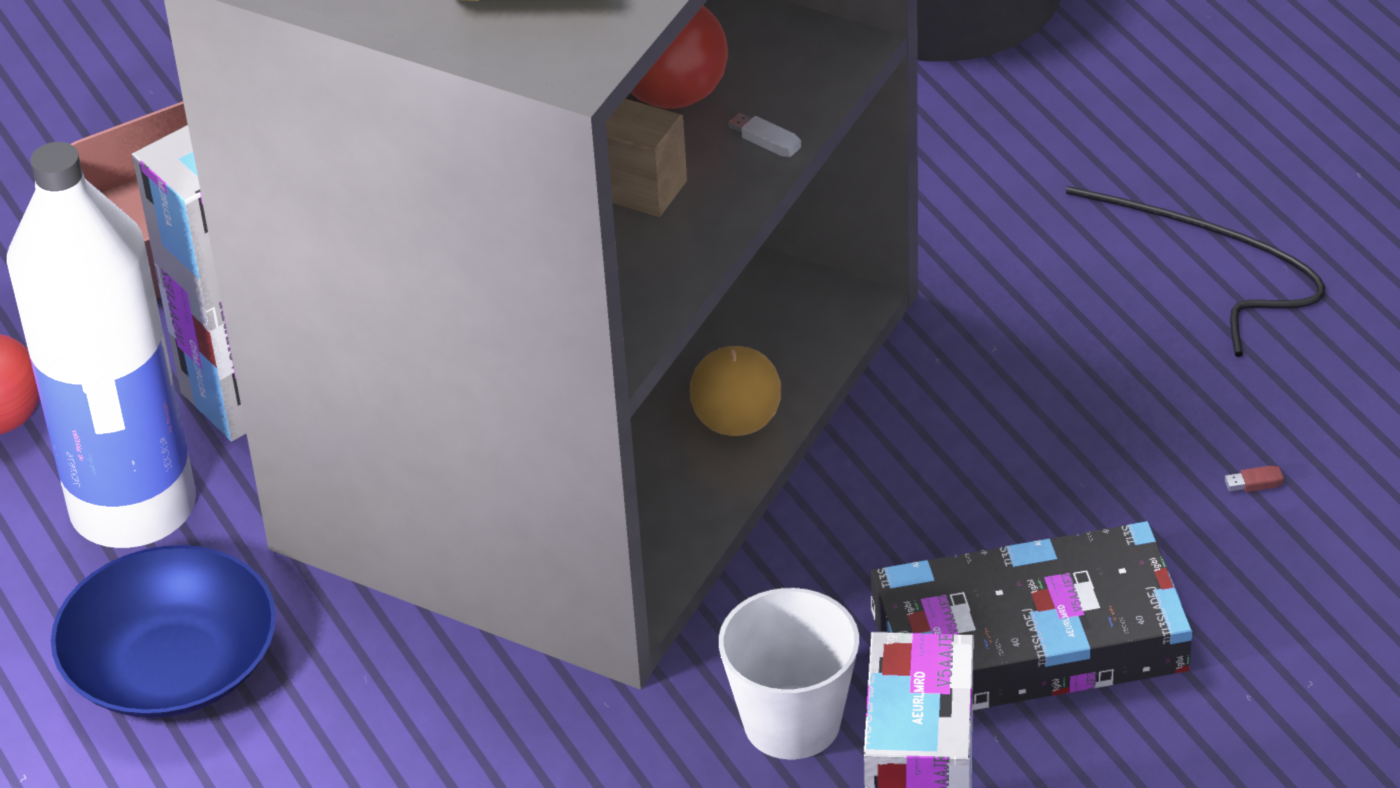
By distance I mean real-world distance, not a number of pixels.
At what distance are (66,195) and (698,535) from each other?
47.7 centimetres

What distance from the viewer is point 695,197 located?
226.9 centimetres

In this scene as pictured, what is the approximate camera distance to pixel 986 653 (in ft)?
7.41

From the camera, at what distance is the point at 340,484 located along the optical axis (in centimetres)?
231.6

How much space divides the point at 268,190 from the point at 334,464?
0.755ft

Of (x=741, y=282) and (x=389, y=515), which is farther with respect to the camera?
(x=741, y=282)

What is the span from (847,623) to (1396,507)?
1.350 ft

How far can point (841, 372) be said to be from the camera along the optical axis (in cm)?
248.4

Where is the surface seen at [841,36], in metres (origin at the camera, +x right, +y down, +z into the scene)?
(0.095, -0.240, 2.380)

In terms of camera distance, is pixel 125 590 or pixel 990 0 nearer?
pixel 125 590

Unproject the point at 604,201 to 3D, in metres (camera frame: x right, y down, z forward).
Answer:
(-0.054, -0.109, 2.017)

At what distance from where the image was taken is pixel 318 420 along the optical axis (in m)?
2.28

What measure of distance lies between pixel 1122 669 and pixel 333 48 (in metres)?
0.66

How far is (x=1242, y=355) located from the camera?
249.7 centimetres

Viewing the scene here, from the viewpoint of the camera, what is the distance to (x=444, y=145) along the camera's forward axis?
6.701 ft

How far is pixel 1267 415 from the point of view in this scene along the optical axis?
2.46 metres

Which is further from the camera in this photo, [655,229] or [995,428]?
[995,428]
